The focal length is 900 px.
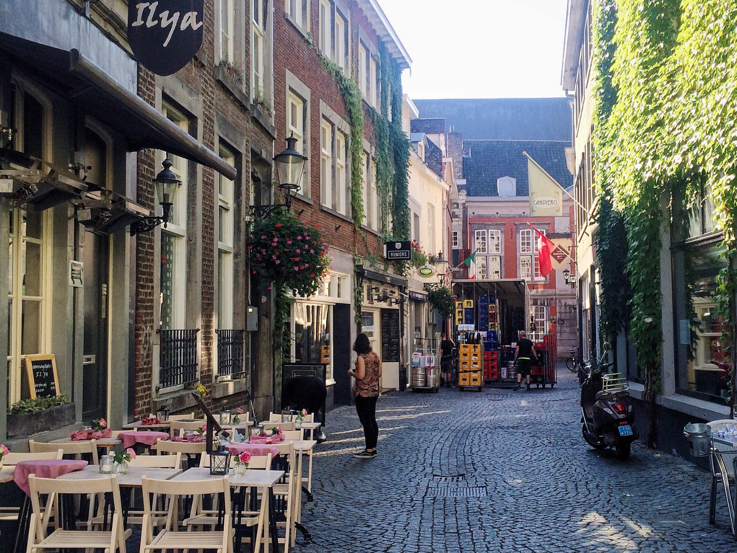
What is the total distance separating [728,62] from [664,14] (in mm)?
3107

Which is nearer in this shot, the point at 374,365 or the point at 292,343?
the point at 374,365

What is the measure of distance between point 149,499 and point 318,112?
13.3m

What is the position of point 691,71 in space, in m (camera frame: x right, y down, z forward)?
(3.56, -2.26, 9.67)

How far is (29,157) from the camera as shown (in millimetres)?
6411

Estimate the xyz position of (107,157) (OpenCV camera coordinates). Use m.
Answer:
(-2.40, -1.09, 8.44)

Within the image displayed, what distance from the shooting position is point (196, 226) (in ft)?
35.5

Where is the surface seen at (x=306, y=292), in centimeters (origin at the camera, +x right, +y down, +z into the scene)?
(-89, 23, 1306)

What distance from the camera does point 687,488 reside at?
359 inches

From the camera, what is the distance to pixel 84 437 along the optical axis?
7195mm

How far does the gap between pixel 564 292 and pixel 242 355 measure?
36767 millimetres

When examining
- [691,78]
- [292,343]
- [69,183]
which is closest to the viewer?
[69,183]

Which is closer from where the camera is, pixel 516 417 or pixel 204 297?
pixel 204 297

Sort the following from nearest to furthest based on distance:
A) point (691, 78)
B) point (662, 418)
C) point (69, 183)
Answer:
point (69, 183), point (691, 78), point (662, 418)

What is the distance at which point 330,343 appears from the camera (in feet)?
61.4

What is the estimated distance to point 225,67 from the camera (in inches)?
471

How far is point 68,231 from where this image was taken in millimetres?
7624

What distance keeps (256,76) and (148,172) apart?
5.19 m

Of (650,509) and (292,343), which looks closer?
(650,509)

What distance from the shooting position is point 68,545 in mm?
5191

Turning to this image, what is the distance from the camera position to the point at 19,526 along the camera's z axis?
5489mm

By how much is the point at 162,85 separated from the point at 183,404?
11.5 feet

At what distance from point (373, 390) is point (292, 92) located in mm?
6966
